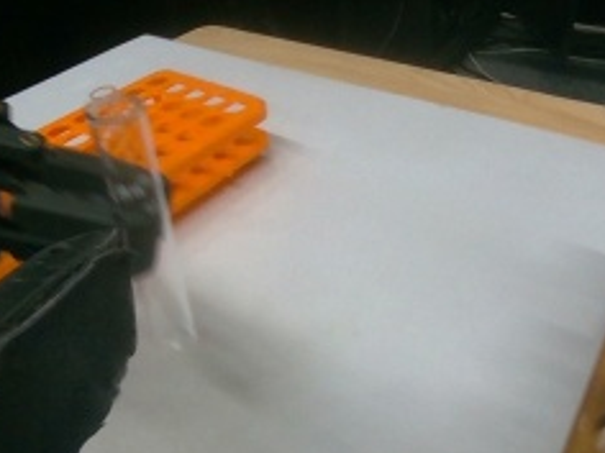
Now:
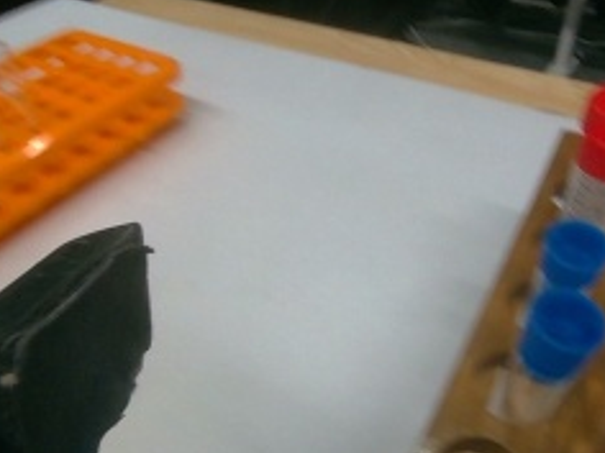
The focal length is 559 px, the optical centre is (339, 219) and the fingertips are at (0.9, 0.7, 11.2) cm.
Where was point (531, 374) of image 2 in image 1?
out of view
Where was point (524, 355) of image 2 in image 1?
out of view
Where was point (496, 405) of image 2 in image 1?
out of view
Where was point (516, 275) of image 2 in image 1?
out of view
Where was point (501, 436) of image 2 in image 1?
out of view
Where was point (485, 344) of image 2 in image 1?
[602, 401]
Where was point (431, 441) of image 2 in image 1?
out of view
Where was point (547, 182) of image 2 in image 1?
out of view
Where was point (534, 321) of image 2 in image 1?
out of view
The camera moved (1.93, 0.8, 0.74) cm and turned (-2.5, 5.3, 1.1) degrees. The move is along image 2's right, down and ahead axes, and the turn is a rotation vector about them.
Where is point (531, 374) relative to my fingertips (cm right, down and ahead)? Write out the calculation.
In image 1: out of view, so can't triangulate
Estimated depth ≈ 12.7 cm
Right of the camera = (x - centre x) · depth / focal length = (531 - 339) · 12.7 / 559 = 4.4 cm
Down from the camera = (y - centre y) · depth / focal length = (374 - 219) · 12.7 / 559 = 3.5 cm
Offset = (right, down, depth) - fingertips = (4.4, 3.5, 12.7) - (0.9, 0.7, 11.2) = (3.5, 2.8, 1.5) cm
Would the fingertips close on that exact spot? no
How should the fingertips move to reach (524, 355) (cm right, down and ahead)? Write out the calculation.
In image 1: out of view, so can't triangulate
Estimated depth ≈ 12.7 cm
Right of the camera = (x - centre x) · depth / focal length = (524 - 339) · 12.7 / 559 = 4.2 cm
Down from the camera = (y - centre y) · depth / focal length = (355 - 219) · 12.7 / 559 = 3.1 cm
Offset = (right, down, depth) - fingertips = (4.2, 3.1, 12.7) - (0.9, 0.7, 11.2) = (3.3, 2.4, 1.5) cm
Would the fingertips close on that exact spot? no
